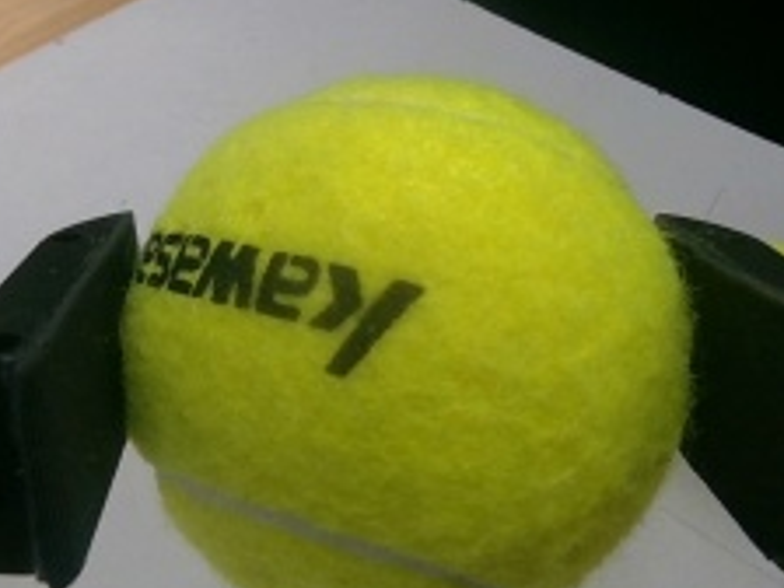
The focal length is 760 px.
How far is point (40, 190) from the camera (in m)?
0.301
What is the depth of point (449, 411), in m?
0.076
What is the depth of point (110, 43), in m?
0.370
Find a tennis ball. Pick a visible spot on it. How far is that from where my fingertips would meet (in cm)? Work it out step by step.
Where the fingertips would meet: pixel (375, 299), depth ≈ 10.8 cm
Tennis ball: pixel (407, 323), depth ≈ 7.5 cm
Forward = object depth - fingertip depth = 7.5 - 10.8 = -3.3 cm
Right of the fingertips ≈ 0.2 cm
Down from the fingertips ≈ 0.4 cm
Total distance = √(forward² + right² + down²) = √((-3.3)² + 0.2² + 0.4²) = 3.3 cm
